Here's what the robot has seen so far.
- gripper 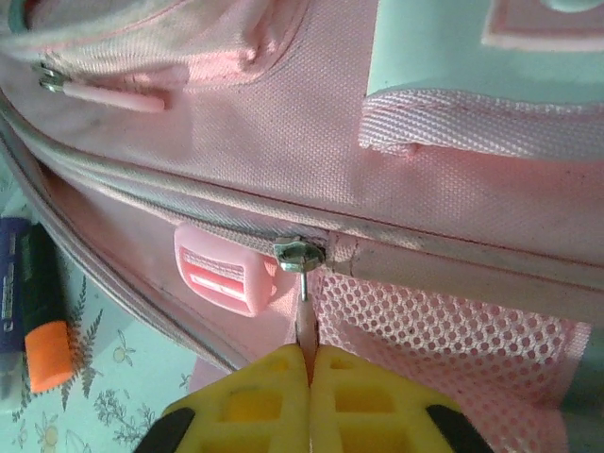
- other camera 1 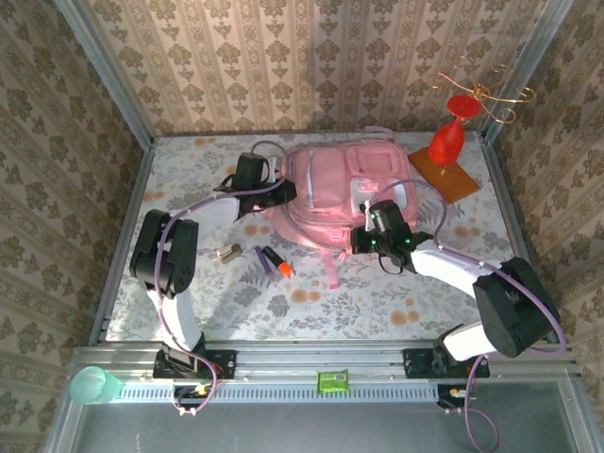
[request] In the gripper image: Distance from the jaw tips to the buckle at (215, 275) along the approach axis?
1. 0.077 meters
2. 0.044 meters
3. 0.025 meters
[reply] 3
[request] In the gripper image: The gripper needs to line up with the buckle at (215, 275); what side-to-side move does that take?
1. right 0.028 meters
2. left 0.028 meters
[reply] 2
